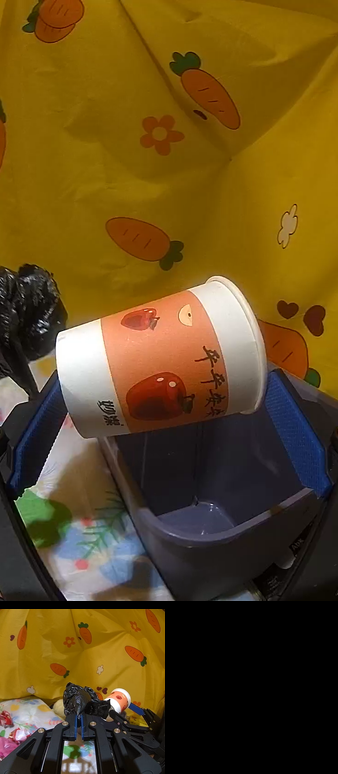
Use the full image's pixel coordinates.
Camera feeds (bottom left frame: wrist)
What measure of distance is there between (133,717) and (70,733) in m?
0.51

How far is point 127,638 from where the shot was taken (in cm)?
34.0

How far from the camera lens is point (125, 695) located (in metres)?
0.18

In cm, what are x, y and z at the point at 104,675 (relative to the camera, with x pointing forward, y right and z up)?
(49.6, 14.7, 10.8)

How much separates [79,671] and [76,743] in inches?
20.50

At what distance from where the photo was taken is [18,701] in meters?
0.34

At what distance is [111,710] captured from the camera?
0.476 ft

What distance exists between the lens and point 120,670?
17.10 inches

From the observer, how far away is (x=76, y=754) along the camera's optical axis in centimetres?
18.9

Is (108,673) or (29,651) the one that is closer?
(29,651)

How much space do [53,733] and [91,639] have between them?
556 millimetres

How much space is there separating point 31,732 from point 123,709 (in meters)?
0.33

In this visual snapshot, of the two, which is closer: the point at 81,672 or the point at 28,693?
the point at 28,693

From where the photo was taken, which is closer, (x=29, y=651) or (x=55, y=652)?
(x=29, y=651)

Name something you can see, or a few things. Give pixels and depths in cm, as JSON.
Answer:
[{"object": "floral sheet", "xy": [31, 710], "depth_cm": 32.7}, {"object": "crumpled black plastic bag", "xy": [80, 700], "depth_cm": 11.5}]

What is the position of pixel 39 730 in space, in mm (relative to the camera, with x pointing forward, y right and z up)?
(61, -42, -39)

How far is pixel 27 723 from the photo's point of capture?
0.848 ft

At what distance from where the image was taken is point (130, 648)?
0.35 m
